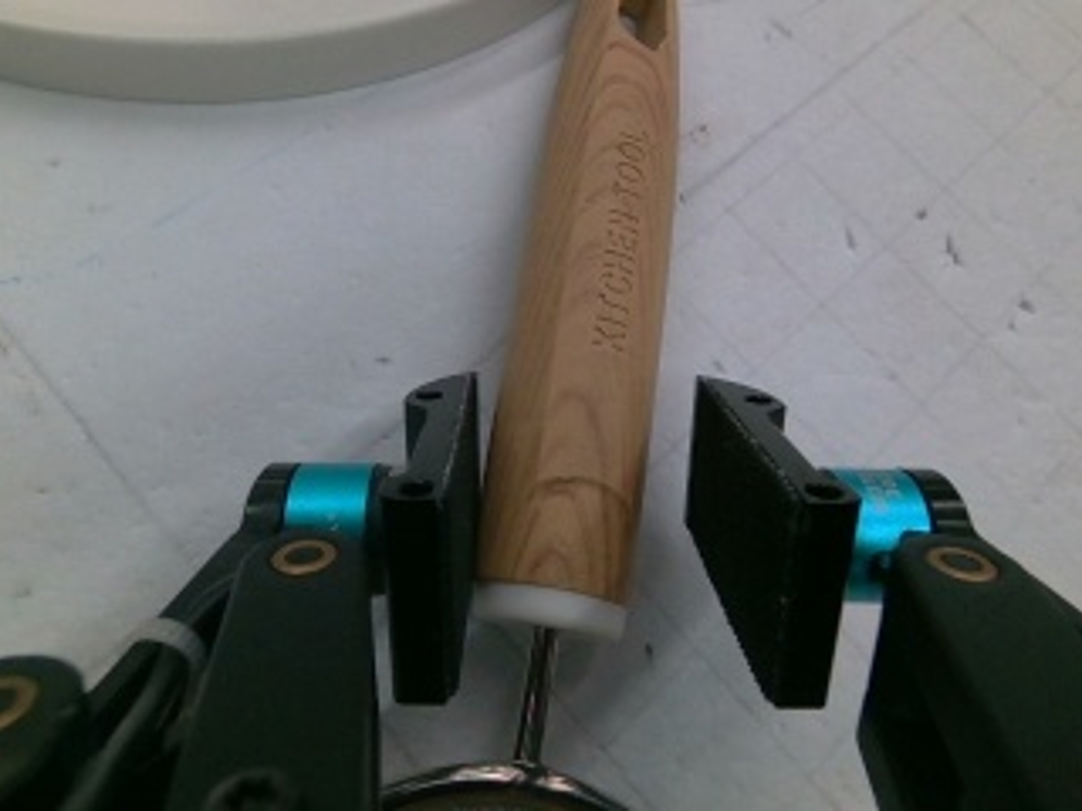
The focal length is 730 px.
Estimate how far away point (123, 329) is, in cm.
10.9
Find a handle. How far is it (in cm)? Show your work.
Location: (579, 380)
Edges: (518, 301), (662, 322)
Size in the image = sqrt((662 - 518)^2 + (322 - 301)^2) = 146 px
Actual size ≈ 1.8 cm
Distance = focal length * actual size / size in the image = 730 * 1.8 / 146 = 9.0 cm
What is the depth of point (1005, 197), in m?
0.14
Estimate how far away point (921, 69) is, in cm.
14.9
